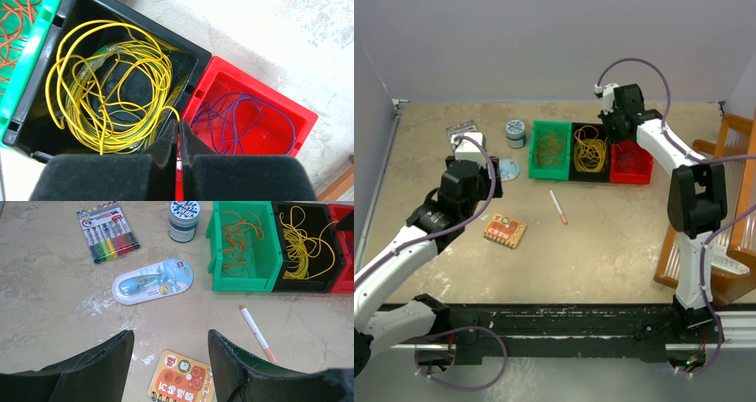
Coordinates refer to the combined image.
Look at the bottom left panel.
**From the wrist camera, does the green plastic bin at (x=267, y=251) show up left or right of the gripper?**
Right

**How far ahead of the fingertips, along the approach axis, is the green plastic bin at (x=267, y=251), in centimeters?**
23.2 centimeters

